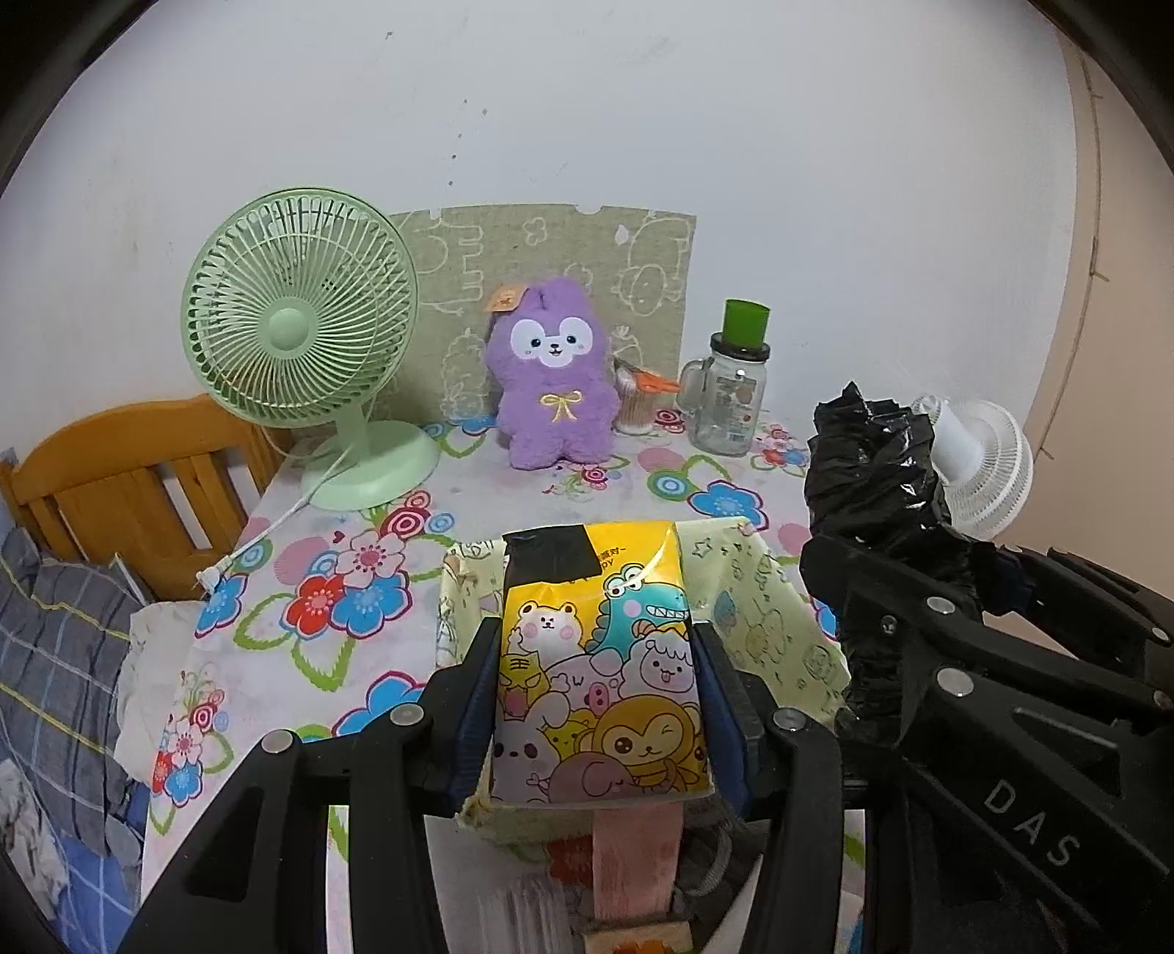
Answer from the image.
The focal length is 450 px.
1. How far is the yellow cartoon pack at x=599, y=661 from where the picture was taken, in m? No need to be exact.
Roughly 0.10 meters.
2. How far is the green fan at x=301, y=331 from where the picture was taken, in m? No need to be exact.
Roughly 0.27 meters.
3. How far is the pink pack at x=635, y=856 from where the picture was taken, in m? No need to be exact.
Roughly 0.16 meters.
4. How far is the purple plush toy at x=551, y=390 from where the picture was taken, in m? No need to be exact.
Roughly 0.46 meters.
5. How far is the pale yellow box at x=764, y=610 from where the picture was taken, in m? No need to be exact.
Roughly 0.26 meters.
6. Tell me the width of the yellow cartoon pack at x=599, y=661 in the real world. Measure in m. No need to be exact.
It measures about 0.04 meters.
